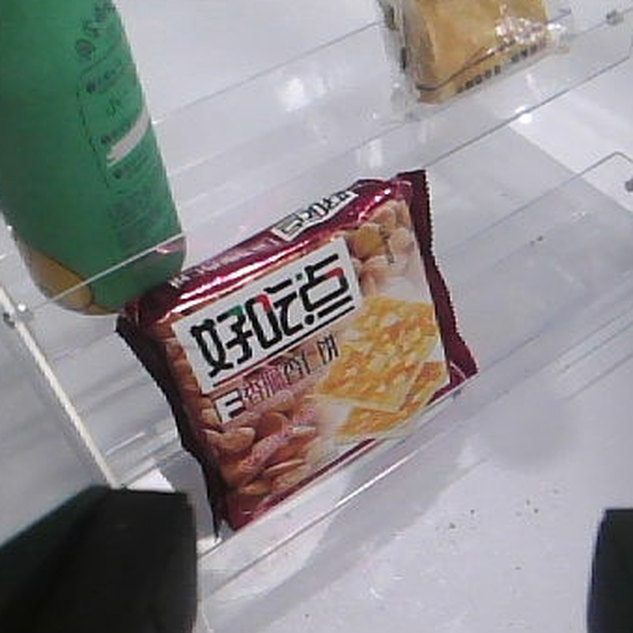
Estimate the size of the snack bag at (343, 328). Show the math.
Real size ≈ 13.4 cm
Endpoints: (175, 418), (439, 277)
Size in the image = √((439 - 175)² + (418 - 277)²) = 299 px
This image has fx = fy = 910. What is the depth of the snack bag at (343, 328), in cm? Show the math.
Distance from the camera = focal length · real size / size in the image = 910 · 13.4 / 299 = 40.8 cm
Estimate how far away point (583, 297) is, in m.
0.517
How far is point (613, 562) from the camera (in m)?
0.103
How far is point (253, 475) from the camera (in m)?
0.399
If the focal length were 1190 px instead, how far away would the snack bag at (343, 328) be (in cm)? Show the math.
Distance from the camera = focal length · real size / size in the image = 1190 · 13.4 / 299 = 53.3 cm
